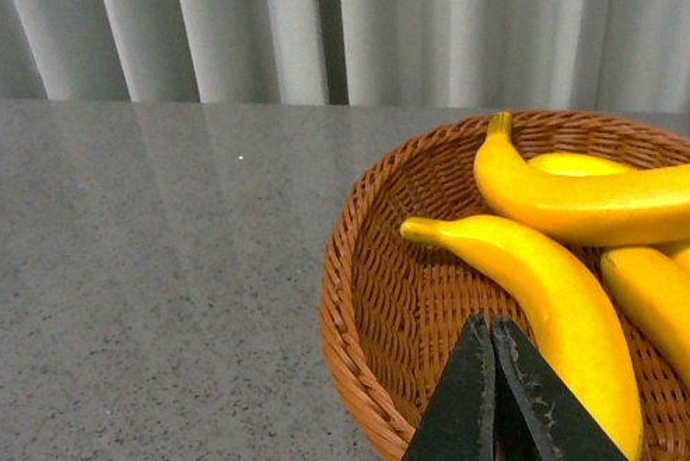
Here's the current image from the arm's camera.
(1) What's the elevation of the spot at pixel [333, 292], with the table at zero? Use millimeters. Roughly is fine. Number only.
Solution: 62
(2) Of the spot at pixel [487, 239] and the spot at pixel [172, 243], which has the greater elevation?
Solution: spot at pixel [487, 239]
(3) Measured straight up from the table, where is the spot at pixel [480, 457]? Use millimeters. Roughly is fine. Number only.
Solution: 170
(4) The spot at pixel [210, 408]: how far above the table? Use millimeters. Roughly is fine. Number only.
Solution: 0
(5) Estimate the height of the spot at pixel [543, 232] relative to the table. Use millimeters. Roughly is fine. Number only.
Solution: 40
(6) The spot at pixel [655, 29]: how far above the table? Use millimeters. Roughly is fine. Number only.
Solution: 80
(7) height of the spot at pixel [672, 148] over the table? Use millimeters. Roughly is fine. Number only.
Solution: 61
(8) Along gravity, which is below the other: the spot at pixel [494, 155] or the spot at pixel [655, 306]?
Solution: spot at pixel [655, 306]
